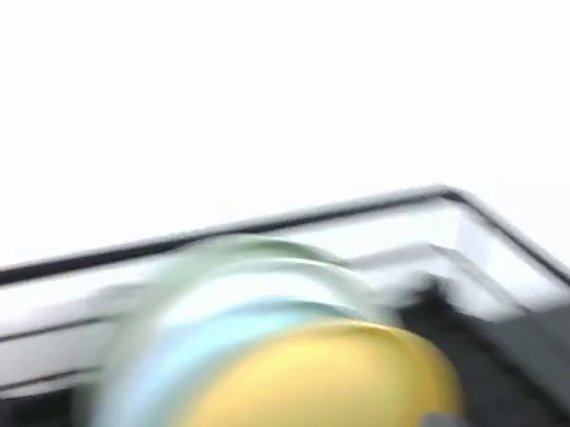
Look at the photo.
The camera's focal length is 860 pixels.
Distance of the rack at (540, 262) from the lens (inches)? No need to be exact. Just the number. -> 28
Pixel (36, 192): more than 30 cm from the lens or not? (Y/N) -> Y
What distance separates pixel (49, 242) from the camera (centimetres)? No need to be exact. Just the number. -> 61
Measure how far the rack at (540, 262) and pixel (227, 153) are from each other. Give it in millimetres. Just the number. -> 277
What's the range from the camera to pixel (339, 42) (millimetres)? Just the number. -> 650
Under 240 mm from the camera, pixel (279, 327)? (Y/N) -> N
